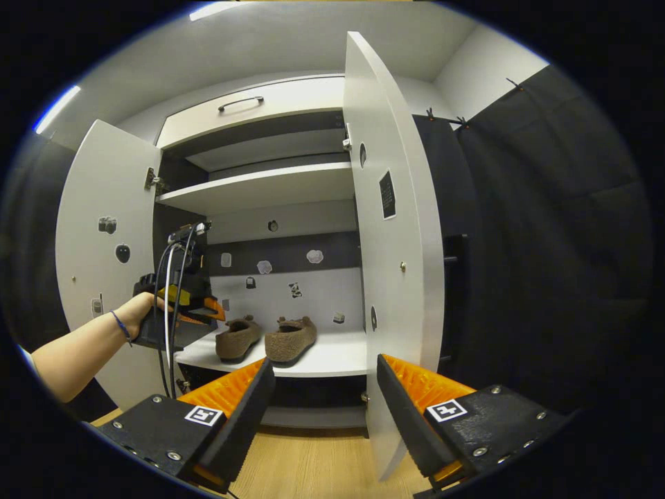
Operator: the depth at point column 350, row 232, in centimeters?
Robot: 67.8 centimeters
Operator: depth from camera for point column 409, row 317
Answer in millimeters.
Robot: 154 millimeters
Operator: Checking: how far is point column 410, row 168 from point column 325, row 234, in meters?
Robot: 0.552 meters
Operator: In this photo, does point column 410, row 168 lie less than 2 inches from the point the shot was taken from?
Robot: No
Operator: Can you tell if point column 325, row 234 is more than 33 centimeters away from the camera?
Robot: Yes
